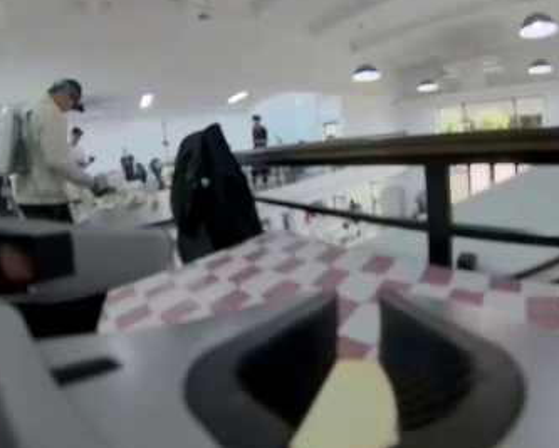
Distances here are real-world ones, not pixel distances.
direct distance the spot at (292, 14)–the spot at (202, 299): 525 centimetres
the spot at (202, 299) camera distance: 56 centimetres
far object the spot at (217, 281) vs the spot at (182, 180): the spot at (182, 180)
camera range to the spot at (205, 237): 96 centimetres
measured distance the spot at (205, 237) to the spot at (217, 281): 36 centimetres
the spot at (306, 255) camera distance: 67 centimetres
